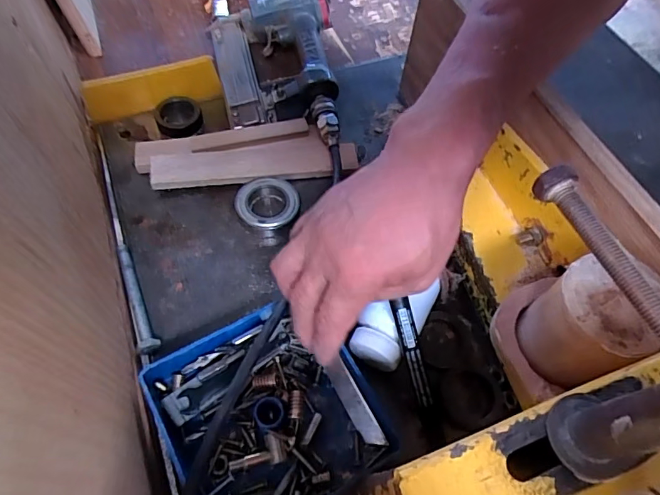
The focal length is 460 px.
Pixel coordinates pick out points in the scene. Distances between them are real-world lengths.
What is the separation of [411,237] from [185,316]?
213mm

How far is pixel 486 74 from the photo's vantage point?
0.272m

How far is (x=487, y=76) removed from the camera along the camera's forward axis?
0.271m

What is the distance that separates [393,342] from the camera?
1.109 feet

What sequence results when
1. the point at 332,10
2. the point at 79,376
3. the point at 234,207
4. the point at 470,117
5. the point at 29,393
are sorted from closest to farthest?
the point at 29,393
the point at 79,376
the point at 470,117
the point at 234,207
the point at 332,10

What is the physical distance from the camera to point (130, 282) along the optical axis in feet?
1.256

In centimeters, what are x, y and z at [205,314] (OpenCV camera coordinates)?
(-10.4, 5.6, 38.1)

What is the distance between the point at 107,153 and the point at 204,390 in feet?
0.862

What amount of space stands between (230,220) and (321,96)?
158mm

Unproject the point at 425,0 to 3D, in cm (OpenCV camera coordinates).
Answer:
(9.1, -23.6, 43.8)

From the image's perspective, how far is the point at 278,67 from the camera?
1.766 feet

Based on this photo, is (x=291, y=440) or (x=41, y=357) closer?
(x=41, y=357)

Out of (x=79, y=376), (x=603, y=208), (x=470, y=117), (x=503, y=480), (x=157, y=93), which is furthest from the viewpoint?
(x=157, y=93)

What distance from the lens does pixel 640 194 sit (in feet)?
0.973

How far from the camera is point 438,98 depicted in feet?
0.925

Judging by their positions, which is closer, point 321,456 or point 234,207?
point 321,456

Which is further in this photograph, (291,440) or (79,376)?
(291,440)

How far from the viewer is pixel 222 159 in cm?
44.1

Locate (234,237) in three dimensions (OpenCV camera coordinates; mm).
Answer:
(-88, -10, 423)

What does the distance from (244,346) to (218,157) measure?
0.190 m

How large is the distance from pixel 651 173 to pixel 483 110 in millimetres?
342

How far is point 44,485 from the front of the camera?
0.570 ft

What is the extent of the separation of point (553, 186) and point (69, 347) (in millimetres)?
243
